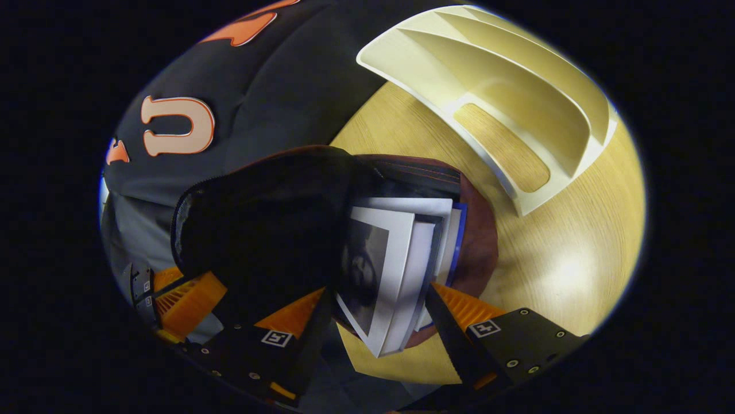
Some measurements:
From the lens, point <370, 75> is about 0.34 m away.
The distance from point <215, 163> to point <267, 132> is 0.21 m.
Point <352, 103> lies at a distance from point <509, 225> of about 0.48 m.
From the lens, point <267, 132> is about 0.41 m away.
The segment joining point <296, 103> and point <370, 75> has a length of 0.20 m.
In camera coordinates, point <215, 163> has a depth of 0.40 m.
